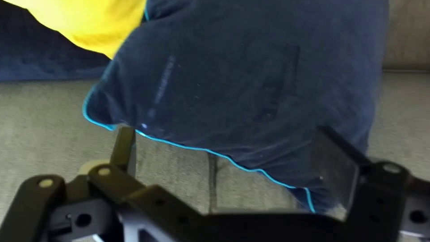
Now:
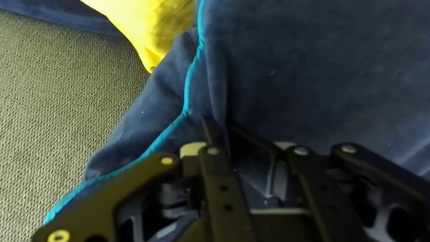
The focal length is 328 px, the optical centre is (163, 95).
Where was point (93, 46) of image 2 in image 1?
hidden
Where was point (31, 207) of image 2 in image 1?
hidden
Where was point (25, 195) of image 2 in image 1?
hidden
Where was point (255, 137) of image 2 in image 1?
on the gripper
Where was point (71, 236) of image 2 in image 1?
on the gripper
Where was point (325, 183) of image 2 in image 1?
on the gripper
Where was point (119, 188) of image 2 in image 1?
on the gripper
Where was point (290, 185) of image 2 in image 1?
on the gripper
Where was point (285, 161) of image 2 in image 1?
on the gripper
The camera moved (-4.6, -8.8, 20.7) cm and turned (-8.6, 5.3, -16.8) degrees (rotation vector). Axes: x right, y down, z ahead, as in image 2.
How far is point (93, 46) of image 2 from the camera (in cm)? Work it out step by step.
Same point in image 1: hidden, so can't triangulate
Depth by eye ≈ 38.6 cm
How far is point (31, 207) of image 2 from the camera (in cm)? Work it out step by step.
Same point in image 1: hidden, so can't triangulate
Depth by eye ≈ 30.5 cm
